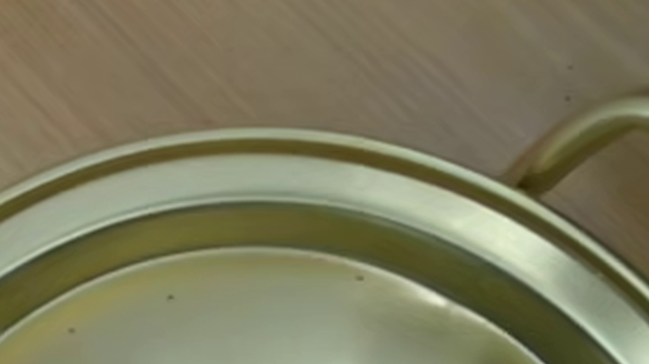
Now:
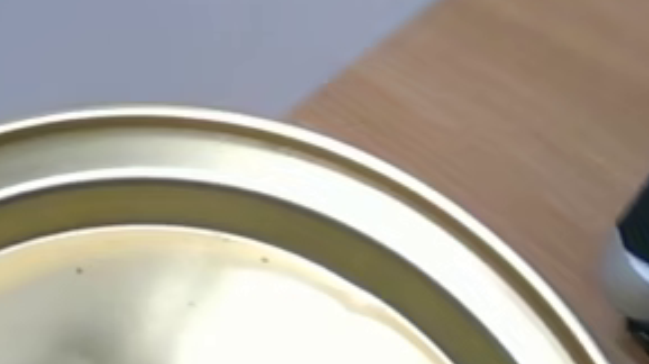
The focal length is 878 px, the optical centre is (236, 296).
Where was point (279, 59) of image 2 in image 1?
out of view
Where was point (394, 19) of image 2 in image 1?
out of view
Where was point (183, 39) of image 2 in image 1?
out of view
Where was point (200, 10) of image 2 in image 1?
out of view
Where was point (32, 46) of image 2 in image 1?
out of view
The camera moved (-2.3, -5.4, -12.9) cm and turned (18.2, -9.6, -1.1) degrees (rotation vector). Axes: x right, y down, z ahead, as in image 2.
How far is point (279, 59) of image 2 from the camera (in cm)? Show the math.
Match in image 1: out of view, so can't triangulate
Depth by eye: about 44.9 cm
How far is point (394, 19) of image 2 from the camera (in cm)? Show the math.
Match in image 1: out of view, so can't triangulate
Depth by eye: about 48.3 cm
